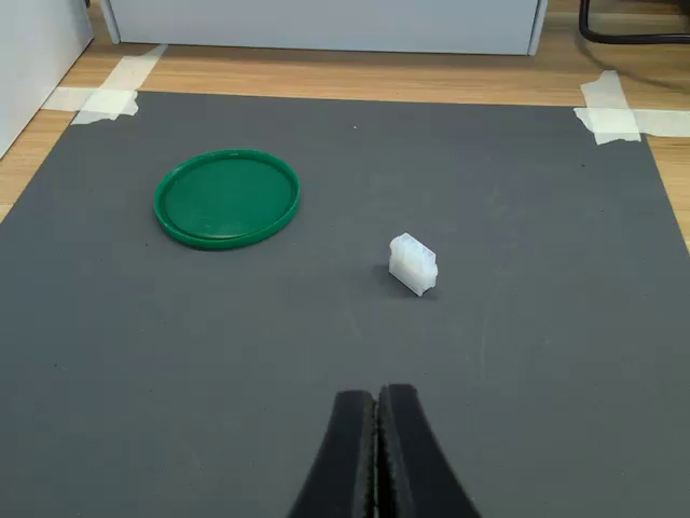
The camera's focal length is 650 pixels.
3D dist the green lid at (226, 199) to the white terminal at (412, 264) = 5.0 in
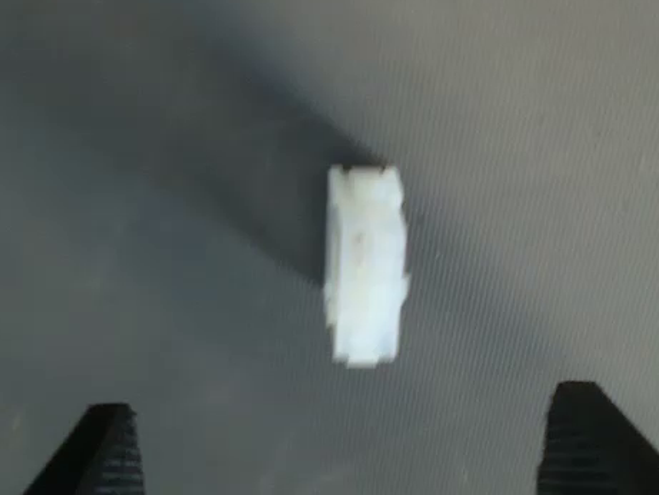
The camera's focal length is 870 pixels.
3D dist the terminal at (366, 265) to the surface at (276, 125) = 1.3 in
